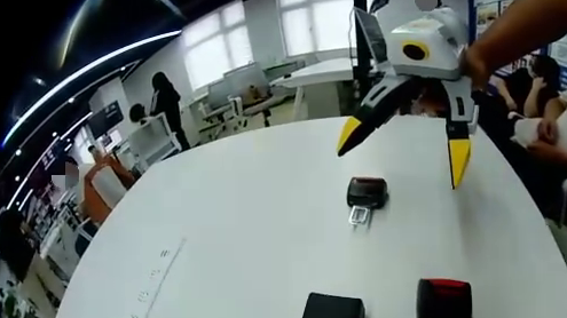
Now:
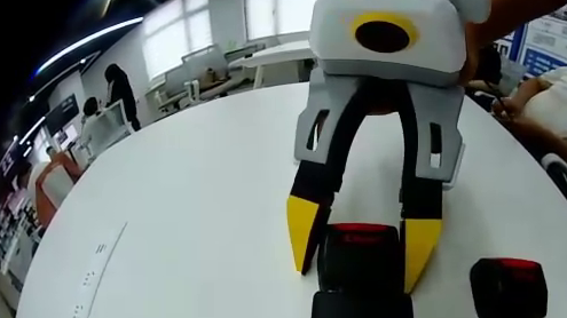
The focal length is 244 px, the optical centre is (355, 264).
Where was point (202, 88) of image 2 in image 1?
[245, 104]
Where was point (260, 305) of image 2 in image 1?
[276, 299]
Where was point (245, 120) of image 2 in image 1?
[279, 157]
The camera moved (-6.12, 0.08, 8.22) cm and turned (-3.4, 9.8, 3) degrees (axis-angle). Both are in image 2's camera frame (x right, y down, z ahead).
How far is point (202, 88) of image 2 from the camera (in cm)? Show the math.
In image 1: (245, 104)
Lens distortion: too large to triangulate
Depth by eye ≈ 154.4 cm
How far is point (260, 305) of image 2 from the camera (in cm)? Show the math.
In image 1: (276, 299)
Lens distortion: too large to triangulate
Depth by eye ≈ 14.8 cm
